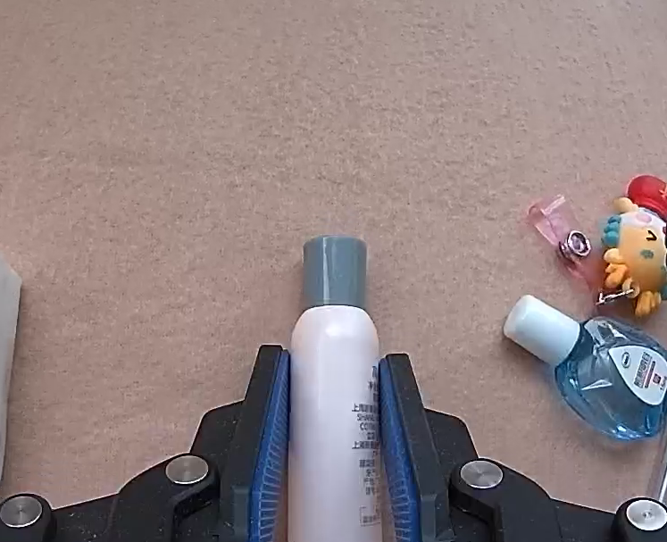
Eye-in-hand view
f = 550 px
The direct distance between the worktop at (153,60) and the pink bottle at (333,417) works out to eleven centimetres.
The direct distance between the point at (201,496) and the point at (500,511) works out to four centimetres.
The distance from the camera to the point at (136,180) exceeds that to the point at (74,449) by two centimetres.
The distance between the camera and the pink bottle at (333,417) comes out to eleven centimetres.
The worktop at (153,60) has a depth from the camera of fifteen centimetres.
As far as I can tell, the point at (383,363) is twelve centimetres from the camera.
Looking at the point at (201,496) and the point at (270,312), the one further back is the point at (270,312).
